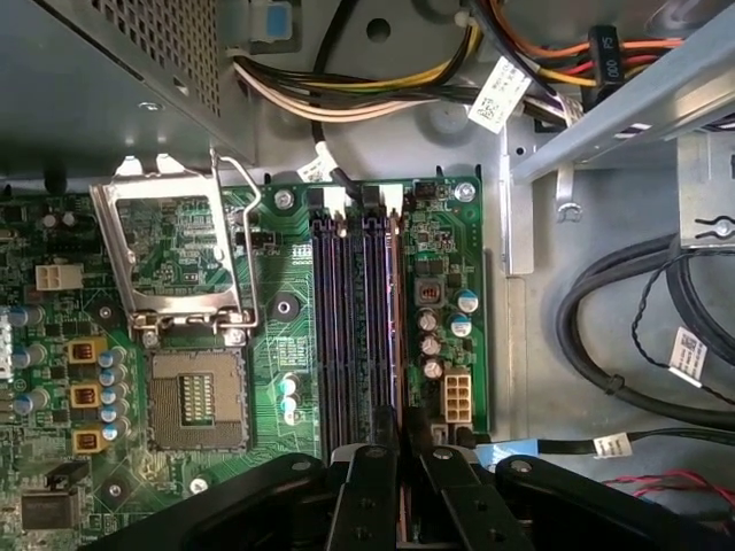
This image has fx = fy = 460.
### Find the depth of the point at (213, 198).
I'd say 16.2 cm.

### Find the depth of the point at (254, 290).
I'd say 17.7 cm.

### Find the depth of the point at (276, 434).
I'd say 18.7 cm.

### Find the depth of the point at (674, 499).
I'd say 19.4 cm.

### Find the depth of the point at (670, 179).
I'd say 18.9 cm.

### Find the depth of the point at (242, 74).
I'd say 16.9 cm.

